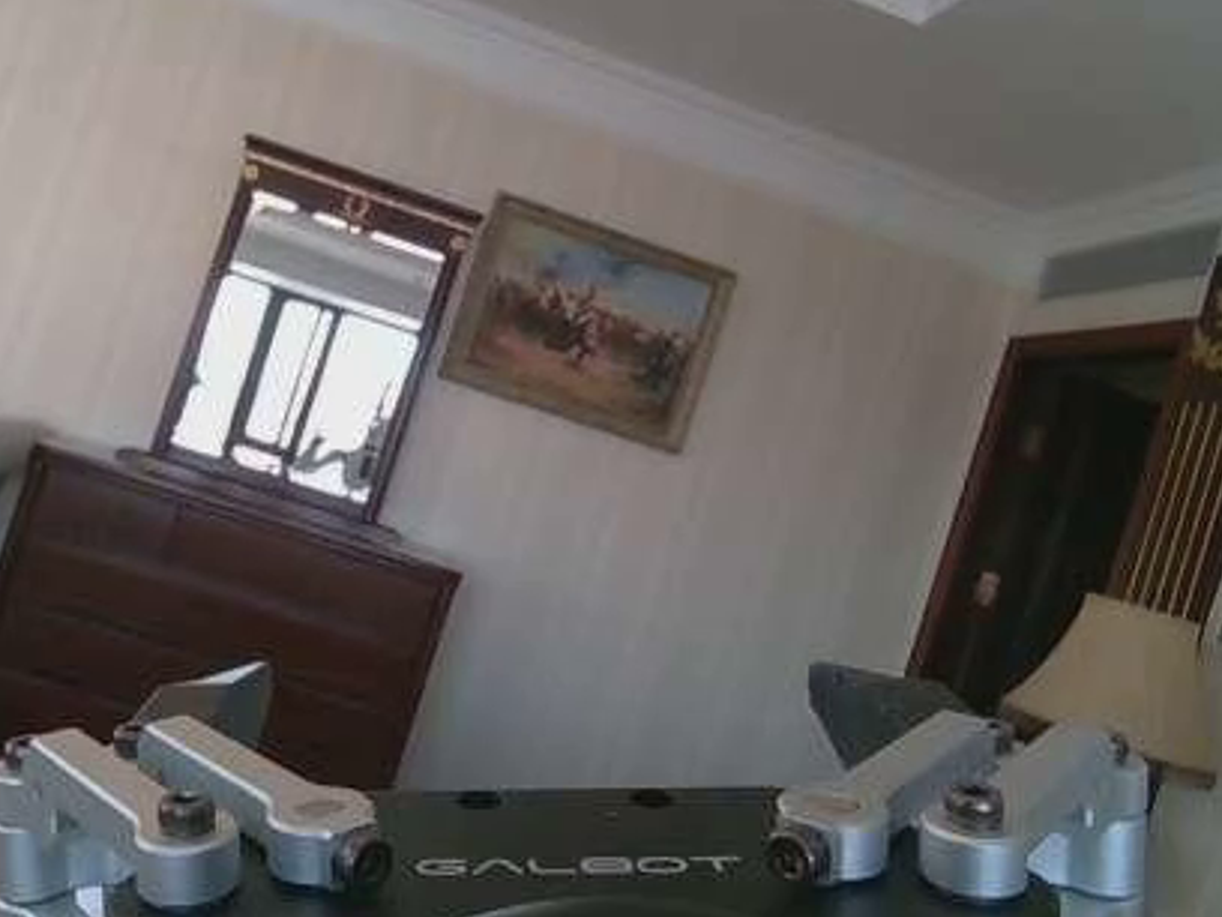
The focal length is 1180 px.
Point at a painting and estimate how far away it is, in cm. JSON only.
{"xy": [585, 319], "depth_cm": 370.9}
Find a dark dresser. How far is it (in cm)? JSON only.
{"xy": [208, 612], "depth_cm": 309.9}
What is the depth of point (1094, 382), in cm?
365.3
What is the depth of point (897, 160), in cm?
375.3
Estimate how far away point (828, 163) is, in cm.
382.1
